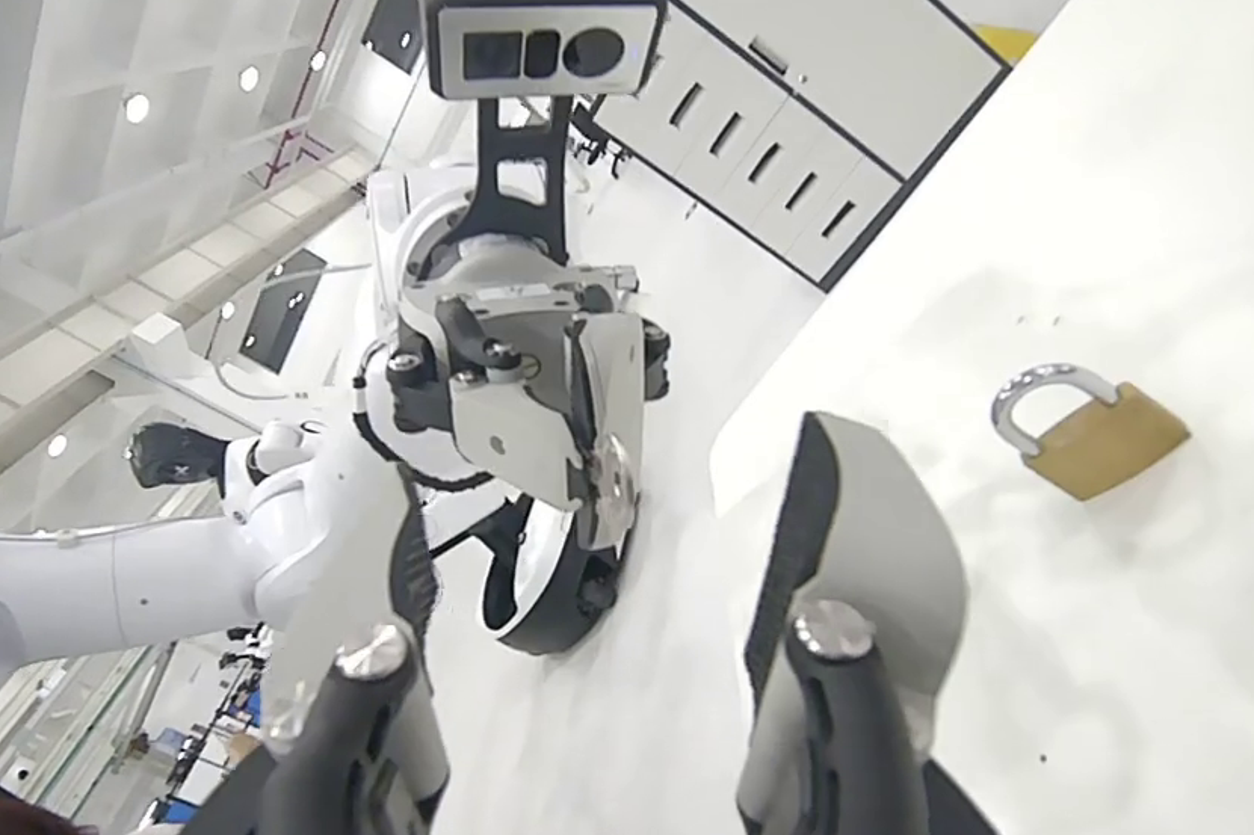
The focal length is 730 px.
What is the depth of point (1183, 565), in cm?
22.8
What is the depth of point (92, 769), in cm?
429.3
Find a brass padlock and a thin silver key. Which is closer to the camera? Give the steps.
Brass padlock: at (1094, 437), depth ~ 25.3 cm
Thin silver key: at (615, 482), depth ~ 17.6 cm
Compare the depths: 17.6 < 25.3
Answer: thin silver key
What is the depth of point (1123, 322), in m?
0.296
